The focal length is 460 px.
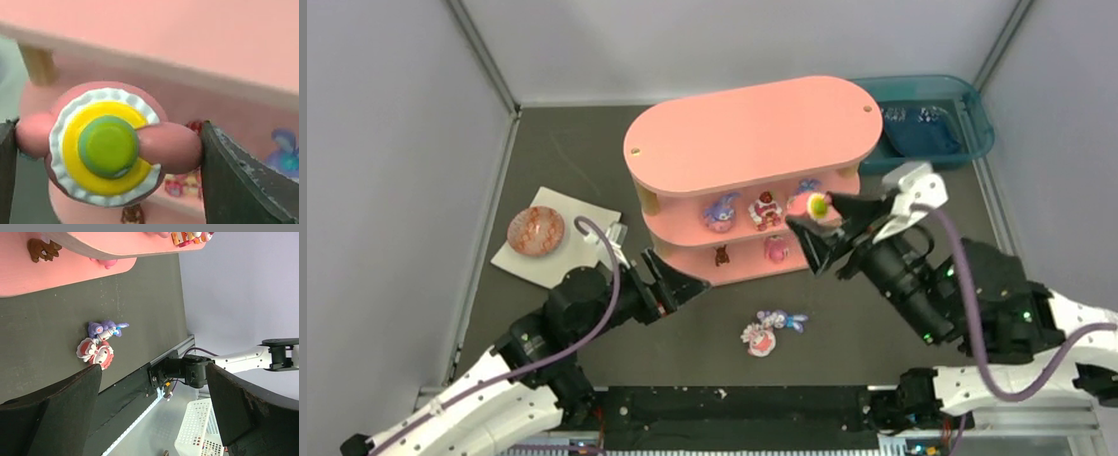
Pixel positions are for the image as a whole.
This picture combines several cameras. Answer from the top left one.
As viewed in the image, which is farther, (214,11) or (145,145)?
(214,11)

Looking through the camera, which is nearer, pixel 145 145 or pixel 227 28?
pixel 145 145

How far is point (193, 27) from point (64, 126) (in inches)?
6.84

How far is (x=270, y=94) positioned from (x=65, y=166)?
16.1 centimetres

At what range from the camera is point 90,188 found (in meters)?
0.13

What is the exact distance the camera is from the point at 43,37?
0.29m

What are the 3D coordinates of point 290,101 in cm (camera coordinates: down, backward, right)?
(-0.6, -25.5, 7.7)

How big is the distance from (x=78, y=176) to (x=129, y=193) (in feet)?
0.05

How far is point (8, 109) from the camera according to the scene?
2.312 ft

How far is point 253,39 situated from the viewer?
0.28m

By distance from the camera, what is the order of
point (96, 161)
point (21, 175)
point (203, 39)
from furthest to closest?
point (21, 175) > point (203, 39) > point (96, 161)

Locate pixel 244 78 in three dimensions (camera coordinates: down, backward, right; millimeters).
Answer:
(-19, -256, 52)

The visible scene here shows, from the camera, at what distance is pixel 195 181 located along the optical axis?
383mm

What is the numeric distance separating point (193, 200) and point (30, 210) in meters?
0.30

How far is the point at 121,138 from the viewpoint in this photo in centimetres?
12.3

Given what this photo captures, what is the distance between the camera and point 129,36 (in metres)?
0.28

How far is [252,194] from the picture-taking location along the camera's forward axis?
0.09 meters

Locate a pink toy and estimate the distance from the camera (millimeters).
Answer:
[105, 146], 122 millimeters
